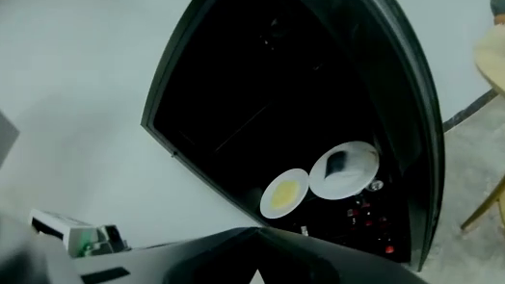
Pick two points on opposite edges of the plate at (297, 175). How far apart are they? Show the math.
Actual size: about 15.3 cm
Opposite edges: (262, 215), (305, 172)
Size in the image = sqrt((305 - 262)^2 + (215 - 172)^2) = 61 px
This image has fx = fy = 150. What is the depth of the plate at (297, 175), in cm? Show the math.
Distance = focal length * actual size / size in the image = 150 * 15.3 / 61 = 37.6 cm
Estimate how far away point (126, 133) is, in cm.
33.2
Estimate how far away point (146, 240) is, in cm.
26.7
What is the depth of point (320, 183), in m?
0.290
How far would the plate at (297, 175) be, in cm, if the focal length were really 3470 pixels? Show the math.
Distance = focal length * actual size / size in the image = 3470 * 15.3 / 61 = 870.3 cm
